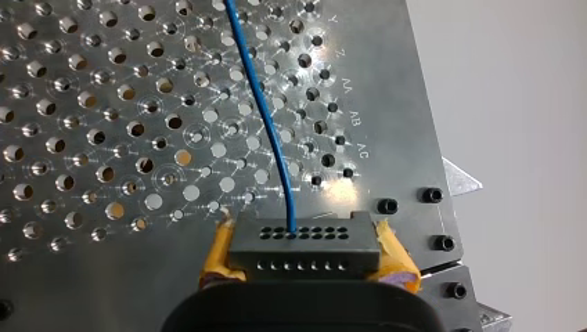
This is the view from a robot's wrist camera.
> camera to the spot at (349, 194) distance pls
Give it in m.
0.246 metres
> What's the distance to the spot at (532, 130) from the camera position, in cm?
29.8 centimetres
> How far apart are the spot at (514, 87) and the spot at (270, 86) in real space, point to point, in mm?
178 millimetres
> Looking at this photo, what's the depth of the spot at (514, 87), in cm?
29.5 centimetres
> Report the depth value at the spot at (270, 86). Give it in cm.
23.8 centimetres
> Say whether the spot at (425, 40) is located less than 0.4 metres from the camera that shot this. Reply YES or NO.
YES
